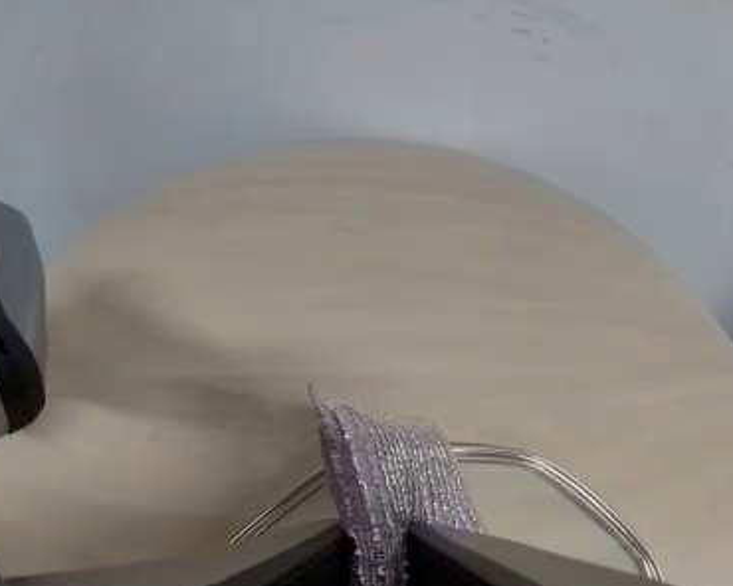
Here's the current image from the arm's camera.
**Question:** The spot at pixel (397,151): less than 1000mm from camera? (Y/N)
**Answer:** Y

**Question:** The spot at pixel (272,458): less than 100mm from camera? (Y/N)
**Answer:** N

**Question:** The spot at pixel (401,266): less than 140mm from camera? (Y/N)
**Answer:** N

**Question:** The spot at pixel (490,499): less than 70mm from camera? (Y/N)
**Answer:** N

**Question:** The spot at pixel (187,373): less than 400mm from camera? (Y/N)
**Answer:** Y

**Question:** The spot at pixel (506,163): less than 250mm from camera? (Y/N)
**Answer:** N

